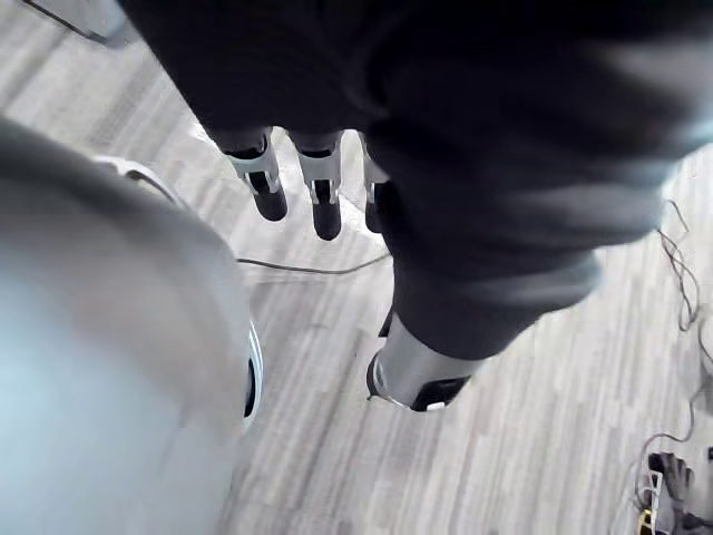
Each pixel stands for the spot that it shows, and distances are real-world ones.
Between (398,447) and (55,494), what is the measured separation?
0.679m

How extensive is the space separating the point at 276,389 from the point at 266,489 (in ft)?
0.553

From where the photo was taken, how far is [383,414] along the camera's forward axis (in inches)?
27.72

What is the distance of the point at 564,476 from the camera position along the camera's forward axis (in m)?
0.945

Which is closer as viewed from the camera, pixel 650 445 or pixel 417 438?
pixel 417 438

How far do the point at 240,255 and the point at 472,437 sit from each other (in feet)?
2.221

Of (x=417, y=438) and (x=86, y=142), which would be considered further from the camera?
(x=417, y=438)

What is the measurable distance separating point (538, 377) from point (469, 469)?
1.055ft

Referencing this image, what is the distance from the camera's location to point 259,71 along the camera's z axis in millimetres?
58

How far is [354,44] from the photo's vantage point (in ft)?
0.149

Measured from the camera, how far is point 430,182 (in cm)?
5.3

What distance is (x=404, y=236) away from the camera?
0.065m

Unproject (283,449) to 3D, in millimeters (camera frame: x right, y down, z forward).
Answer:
(-147, 306, 604)

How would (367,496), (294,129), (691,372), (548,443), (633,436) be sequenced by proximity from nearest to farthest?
(294,129) < (367,496) < (548,443) < (633,436) < (691,372)

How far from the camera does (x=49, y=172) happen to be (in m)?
0.156

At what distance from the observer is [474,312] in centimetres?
7.1

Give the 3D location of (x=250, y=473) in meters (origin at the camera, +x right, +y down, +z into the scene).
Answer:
(-0.197, 0.331, 0.576)

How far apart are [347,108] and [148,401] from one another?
0.169 m

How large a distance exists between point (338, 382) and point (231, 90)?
646 mm

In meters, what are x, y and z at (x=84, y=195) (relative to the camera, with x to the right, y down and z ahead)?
(-0.138, -0.041, 0.164)

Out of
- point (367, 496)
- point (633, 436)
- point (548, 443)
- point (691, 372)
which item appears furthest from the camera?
point (691, 372)

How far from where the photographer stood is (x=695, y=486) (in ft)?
4.143

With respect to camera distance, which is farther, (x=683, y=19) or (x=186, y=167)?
(x=186, y=167)
